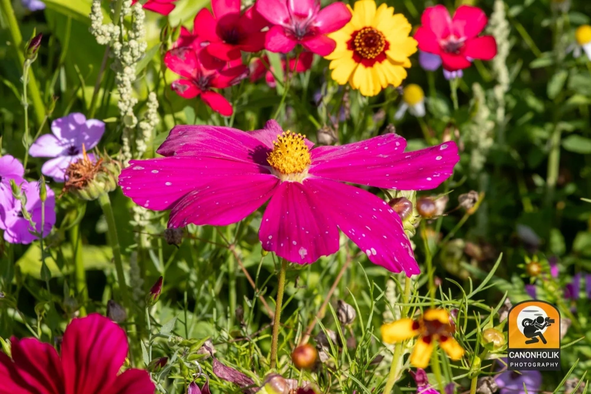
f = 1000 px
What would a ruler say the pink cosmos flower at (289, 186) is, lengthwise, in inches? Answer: 3.1 in
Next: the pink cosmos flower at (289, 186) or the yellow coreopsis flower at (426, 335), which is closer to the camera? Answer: the yellow coreopsis flower
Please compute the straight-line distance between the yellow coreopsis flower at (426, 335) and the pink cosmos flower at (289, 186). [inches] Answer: 2.3 in
